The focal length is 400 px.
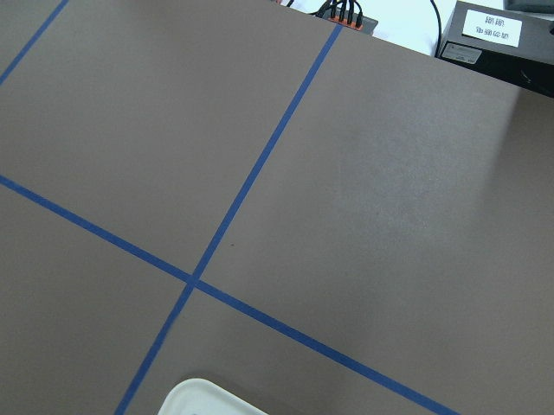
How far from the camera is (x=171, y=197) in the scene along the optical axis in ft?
1.613

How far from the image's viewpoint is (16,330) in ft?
1.478

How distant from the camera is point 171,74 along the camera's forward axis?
0.551 metres

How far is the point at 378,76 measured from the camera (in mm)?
530

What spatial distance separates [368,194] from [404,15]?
0.387 metres

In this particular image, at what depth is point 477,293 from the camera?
0.432 metres

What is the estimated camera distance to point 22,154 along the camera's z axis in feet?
1.723

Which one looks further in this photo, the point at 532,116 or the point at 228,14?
the point at 228,14

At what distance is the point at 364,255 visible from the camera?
0.454 m

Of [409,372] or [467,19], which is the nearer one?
[409,372]

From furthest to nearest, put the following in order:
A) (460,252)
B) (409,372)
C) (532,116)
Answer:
(532,116), (460,252), (409,372)

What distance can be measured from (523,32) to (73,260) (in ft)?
2.265

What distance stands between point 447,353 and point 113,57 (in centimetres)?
56.9

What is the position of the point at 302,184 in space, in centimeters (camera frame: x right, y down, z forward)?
(3.1, -2.6, 48.7)

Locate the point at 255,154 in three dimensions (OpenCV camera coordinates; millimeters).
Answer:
(-27, -65, 504)

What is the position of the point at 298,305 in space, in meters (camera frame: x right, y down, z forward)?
(0.023, 0.110, 0.440)

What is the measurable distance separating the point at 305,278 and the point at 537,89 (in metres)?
0.458

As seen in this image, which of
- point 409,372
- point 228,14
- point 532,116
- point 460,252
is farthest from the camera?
point 228,14

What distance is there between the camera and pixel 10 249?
0.483 metres

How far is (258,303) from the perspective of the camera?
1.455 ft

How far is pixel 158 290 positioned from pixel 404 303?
0.274 m

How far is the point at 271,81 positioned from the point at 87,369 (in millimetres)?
412
